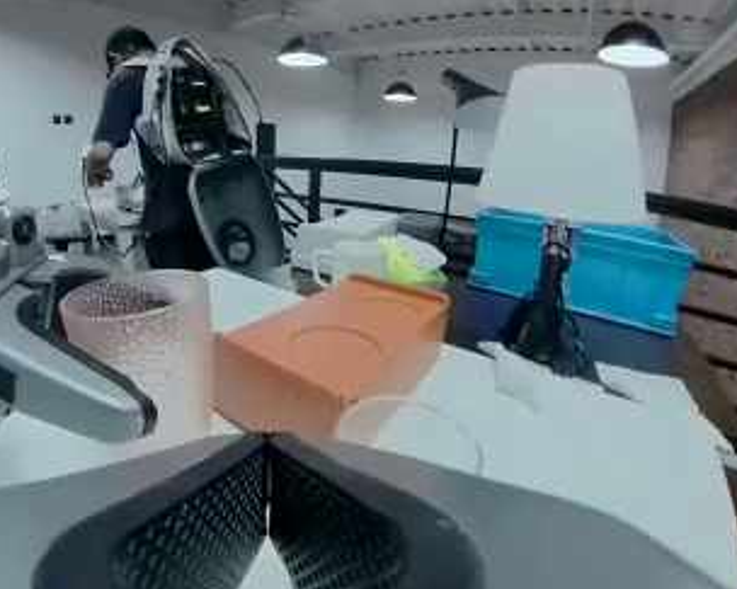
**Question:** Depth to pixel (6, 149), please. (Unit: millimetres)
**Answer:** Roughly 2076 millimetres.

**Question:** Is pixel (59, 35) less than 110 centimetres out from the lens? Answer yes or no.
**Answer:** no

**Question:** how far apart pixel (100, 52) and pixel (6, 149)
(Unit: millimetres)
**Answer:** About 1406 millimetres, straight-line.

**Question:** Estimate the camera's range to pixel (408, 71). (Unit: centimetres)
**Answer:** 516.6 centimetres.

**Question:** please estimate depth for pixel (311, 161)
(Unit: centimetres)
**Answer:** Maybe 201.4 centimetres.

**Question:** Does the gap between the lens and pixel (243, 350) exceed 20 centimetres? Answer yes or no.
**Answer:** yes

